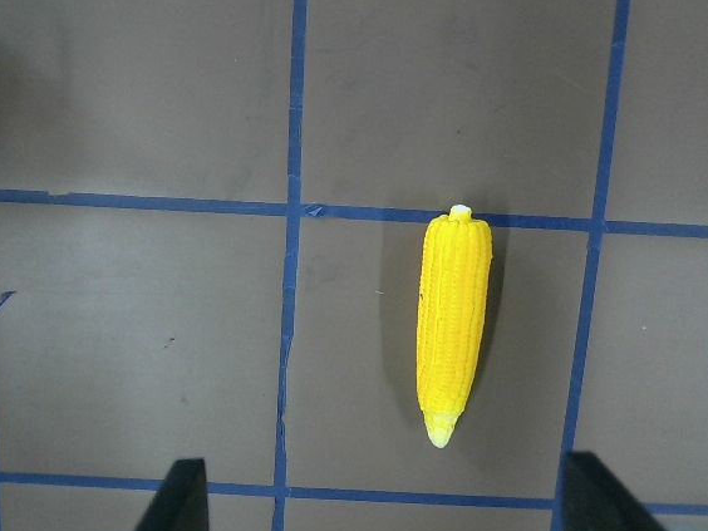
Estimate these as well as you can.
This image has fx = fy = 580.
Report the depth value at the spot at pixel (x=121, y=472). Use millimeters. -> It's 487 millimeters away.
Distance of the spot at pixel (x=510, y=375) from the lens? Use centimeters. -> I'd estimate 48.0 centimeters.
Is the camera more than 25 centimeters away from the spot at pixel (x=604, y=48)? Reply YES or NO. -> YES
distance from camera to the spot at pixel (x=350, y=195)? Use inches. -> It's roughly 17.7 inches from the lens.
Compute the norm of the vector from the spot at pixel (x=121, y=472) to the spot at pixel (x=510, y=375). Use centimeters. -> My estimate is 33.5 centimeters.
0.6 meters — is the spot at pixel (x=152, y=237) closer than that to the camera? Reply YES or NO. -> YES
